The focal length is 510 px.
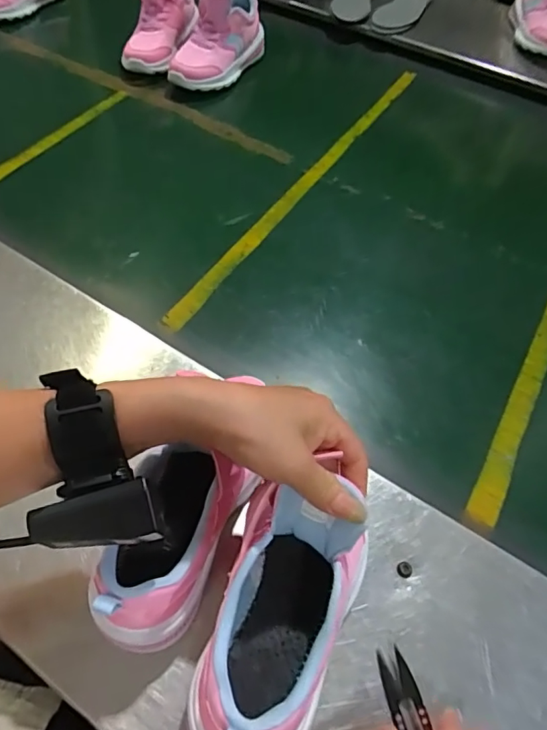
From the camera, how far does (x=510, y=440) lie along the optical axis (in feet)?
1.651

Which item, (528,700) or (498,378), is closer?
(528,700)

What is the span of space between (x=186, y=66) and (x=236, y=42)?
0.087 metres

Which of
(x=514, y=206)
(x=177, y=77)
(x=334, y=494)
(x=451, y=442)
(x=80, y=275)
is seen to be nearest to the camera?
(x=334, y=494)

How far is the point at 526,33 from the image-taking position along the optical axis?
2.731 ft

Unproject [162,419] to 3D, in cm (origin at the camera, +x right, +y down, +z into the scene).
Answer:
(-6.1, 2.9, 27.7)

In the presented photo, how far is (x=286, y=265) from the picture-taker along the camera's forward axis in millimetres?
603

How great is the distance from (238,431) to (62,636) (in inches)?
8.65

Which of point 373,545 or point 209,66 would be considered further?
point 209,66

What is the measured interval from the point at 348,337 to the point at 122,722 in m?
0.387

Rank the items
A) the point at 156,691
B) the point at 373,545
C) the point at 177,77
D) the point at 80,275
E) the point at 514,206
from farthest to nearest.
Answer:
the point at 514,206
the point at 177,77
the point at 80,275
the point at 373,545
the point at 156,691

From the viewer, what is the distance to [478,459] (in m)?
0.495

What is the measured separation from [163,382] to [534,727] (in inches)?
13.23

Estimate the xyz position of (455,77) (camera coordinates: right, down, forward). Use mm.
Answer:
(294, -468, 845)

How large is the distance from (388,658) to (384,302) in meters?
0.351

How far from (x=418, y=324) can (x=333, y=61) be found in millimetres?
584

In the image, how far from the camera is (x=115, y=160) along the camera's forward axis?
690 mm

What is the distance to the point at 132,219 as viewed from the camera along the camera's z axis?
2.044 ft

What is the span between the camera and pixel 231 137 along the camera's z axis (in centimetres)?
73.5

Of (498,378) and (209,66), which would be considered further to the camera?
(209,66)

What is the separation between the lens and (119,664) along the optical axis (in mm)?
357

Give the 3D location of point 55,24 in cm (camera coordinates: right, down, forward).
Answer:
(-41.0, -64.0, 92.2)

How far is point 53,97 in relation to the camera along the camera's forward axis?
0.779 meters
